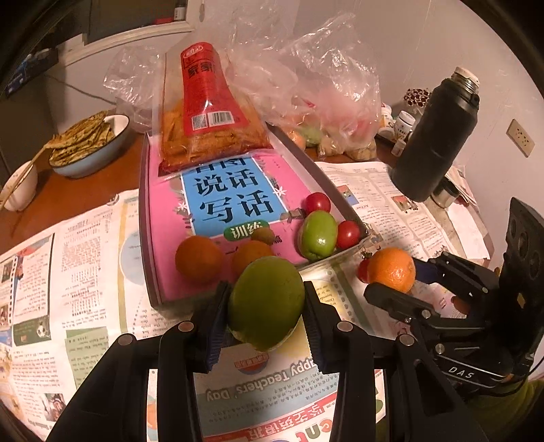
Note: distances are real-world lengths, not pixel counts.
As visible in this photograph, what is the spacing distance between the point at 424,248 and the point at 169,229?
0.368m

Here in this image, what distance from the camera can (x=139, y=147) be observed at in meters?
0.318

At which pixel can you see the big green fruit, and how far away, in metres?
(266, 302), 0.093 metres

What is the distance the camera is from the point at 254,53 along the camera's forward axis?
24.9cm

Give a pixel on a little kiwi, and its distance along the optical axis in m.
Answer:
(264, 235), 0.205 m

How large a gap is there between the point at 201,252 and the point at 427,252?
0.329 metres

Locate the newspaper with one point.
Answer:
(85,271)

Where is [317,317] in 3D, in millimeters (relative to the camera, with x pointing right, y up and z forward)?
(21, -37, 85)

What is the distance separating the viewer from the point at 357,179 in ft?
1.140

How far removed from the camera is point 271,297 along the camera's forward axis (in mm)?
94

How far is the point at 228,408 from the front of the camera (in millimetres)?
127

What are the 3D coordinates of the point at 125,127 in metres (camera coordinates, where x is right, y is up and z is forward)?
(-0.251, 0.186, 0.272)

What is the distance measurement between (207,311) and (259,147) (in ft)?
0.921

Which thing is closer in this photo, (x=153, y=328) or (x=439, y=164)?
(x=153, y=328)

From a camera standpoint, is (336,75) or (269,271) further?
(336,75)

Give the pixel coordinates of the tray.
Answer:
[326,176]

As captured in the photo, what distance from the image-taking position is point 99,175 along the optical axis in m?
0.262

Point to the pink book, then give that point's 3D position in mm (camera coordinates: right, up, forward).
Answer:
(234, 201), at (-41, 38, 251)

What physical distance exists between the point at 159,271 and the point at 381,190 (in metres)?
0.374

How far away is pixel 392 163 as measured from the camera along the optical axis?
42.9cm

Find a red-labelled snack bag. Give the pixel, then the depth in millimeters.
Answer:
(206, 109), 244 millimeters

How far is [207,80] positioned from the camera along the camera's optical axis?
0.234 metres

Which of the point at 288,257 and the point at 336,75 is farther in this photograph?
the point at 336,75
